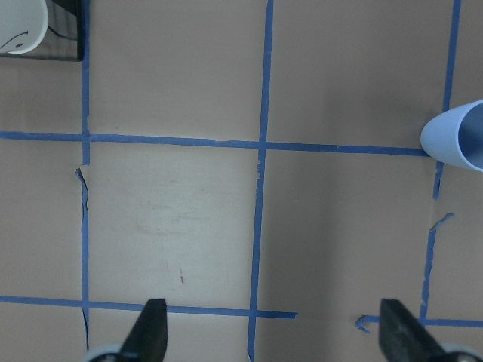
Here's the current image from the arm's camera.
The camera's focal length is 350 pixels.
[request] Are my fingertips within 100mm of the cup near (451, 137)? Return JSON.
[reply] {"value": false}
